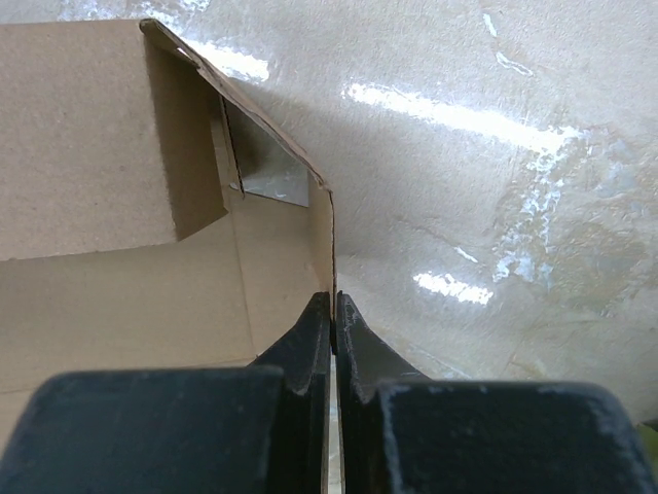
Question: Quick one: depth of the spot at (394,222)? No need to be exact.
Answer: 19 centimeters

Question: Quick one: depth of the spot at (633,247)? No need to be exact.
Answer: 19 centimeters

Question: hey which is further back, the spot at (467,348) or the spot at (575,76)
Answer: the spot at (467,348)

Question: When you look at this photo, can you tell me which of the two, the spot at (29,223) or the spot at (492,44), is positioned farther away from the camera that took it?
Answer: the spot at (492,44)

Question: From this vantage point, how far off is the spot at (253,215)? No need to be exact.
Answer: 20 centimeters

